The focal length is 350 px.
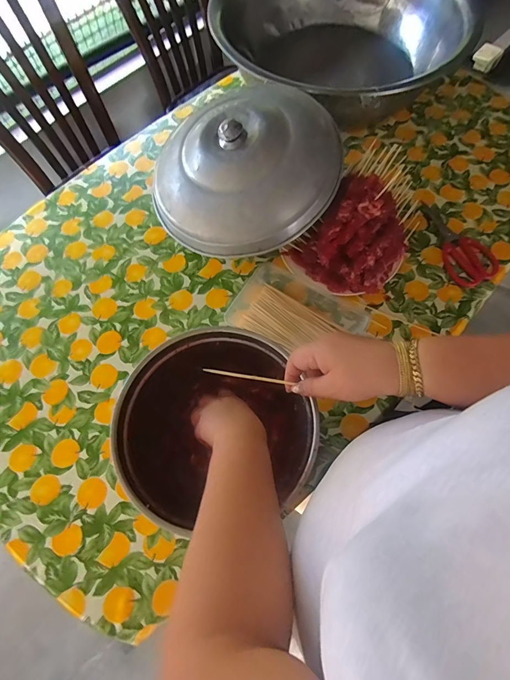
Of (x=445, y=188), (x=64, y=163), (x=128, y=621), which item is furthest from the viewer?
(x=64, y=163)

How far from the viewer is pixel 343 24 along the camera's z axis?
38.42 inches

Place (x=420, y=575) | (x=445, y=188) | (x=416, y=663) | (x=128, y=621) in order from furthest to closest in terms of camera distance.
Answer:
(x=445, y=188) > (x=128, y=621) > (x=420, y=575) > (x=416, y=663)

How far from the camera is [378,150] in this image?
879 mm

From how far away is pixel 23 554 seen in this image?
0.550 m

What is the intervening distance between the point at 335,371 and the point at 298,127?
464 mm

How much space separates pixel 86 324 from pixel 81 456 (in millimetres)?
251

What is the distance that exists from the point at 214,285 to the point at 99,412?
1.068ft

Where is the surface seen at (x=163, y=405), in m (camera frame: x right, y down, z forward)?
(-0.154, 0.110, 0.586)

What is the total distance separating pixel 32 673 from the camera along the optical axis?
1.106 metres

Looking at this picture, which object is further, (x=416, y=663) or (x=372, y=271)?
(x=372, y=271)

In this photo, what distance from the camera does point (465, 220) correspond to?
2.543 feet

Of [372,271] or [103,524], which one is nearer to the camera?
[103,524]

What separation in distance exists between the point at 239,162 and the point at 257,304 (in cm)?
25.2

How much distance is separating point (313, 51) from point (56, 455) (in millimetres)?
1264

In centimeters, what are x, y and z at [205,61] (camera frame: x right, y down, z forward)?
(-19.8, -111.6, 140.2)

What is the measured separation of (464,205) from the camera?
0.781 metres

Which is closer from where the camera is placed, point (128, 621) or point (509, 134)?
point (128, 621)

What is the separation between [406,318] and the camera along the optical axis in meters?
0.682

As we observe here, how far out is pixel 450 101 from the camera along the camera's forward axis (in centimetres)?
93.0

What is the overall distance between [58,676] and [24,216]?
1.367m

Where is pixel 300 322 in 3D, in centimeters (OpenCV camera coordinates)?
(8.7, -3.3, 67.0)

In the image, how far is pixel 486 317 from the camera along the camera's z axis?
146.7cm
